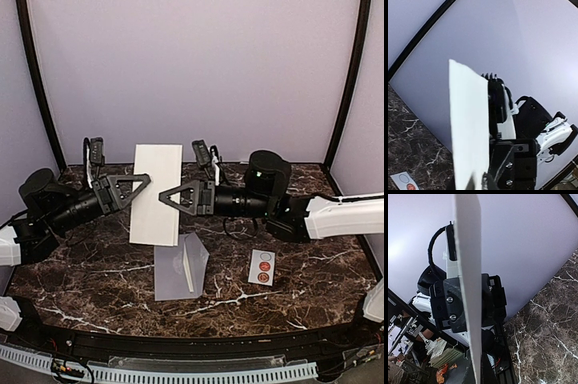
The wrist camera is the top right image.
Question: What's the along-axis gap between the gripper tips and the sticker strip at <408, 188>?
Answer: The sticker strip at <408, 188>: 8 inches.

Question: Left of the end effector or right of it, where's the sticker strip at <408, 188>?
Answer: Should be left.

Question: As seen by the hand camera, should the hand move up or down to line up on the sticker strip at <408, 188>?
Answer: Shift down, then it points at the sticker strip at <408, 188>.

